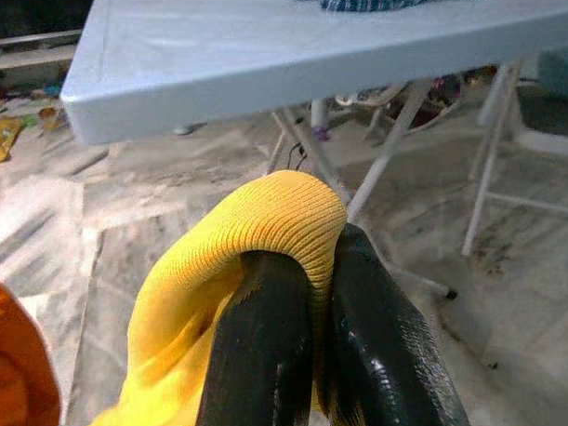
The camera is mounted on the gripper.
[request] Tell me which of point [352, 234] and point [438, 313] is more distant from the lens. Return JSON.
[reply] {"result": "point [438, 313]"}
[request] Tell me which of point [102, 50] and point [115, 352] is more distant from the lens. Return JSON.
[reply] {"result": "point [115, 352]"}
[request] Tell me which of point [366, 264] and point [115, 137] is more distant from the lens. Return JSON.
[reply] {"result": "point [115, 137]"}
[request] What depth would a depth sensor at the camera report for point [552, 335] (millimeters)? Return JSON.
[reply] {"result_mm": 886}
[request] How far does point [352, 234] sit from point [115, 352] (millimeters)? Return JSON.
[reply] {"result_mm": 982}
[request] Estimate the real-world distance between point [115, 137] and point [366, 264]. Measure in millimeters. Return JSON.
[reply] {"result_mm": 310}
